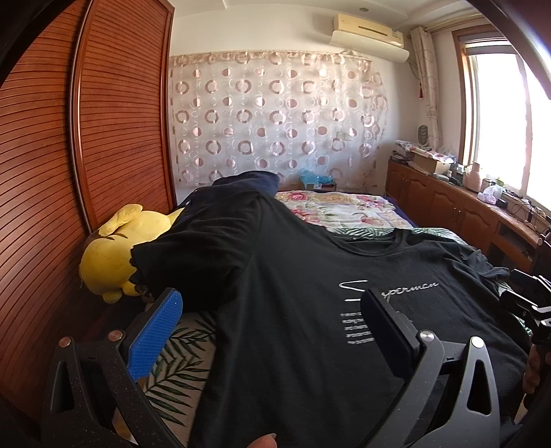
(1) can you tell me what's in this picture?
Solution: a robot gripper's view of a room with dark clothes spread over a patterned bed, a slatted wooden wardrobe on the left, and wooden cabinets by a bright window on the right.
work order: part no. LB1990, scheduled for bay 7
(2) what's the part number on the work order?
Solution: LB1990
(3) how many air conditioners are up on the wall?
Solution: there's one air conditioner.
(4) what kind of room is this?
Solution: a bedroom
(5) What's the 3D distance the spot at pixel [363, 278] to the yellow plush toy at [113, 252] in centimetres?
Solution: 57.4 cm
